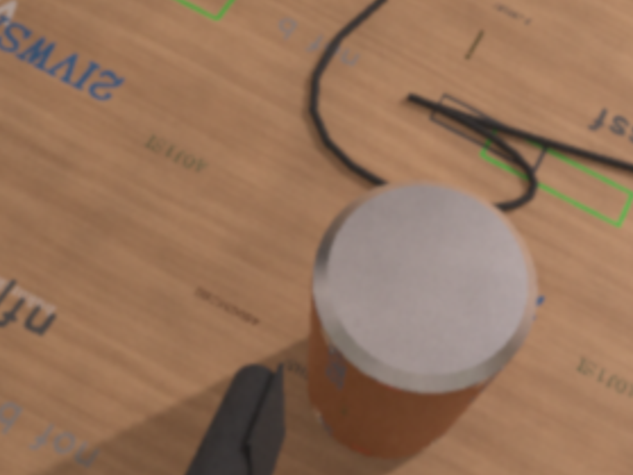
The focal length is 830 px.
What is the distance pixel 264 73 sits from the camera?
1.330 feet

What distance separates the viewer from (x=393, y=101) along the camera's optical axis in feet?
1.32

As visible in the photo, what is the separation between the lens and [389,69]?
409mm

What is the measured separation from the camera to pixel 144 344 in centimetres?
35.0

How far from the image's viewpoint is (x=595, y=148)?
1.295 feet

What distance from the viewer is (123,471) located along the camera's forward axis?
0.33m

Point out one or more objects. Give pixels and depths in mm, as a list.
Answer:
- can [414,314]: 229 mm

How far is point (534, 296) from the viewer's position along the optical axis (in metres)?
0.23

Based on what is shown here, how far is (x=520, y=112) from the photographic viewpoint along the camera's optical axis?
0.40m

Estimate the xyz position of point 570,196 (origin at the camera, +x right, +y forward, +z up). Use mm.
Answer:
(121, 384, 20)
